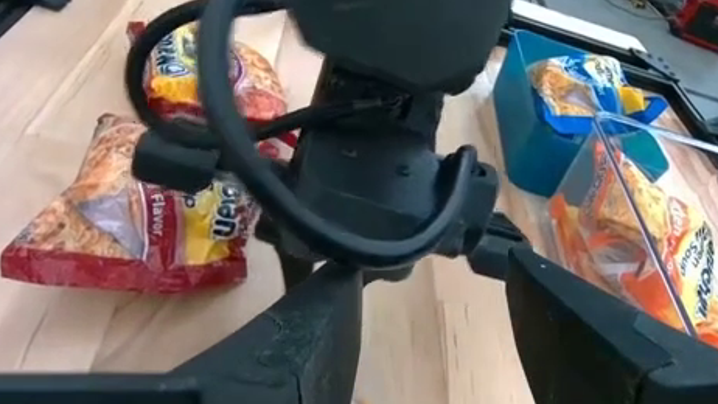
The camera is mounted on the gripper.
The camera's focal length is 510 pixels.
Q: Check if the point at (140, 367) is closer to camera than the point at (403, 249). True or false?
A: False.
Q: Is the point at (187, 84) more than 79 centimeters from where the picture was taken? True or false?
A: False.
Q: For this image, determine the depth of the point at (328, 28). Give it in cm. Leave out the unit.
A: 13.1
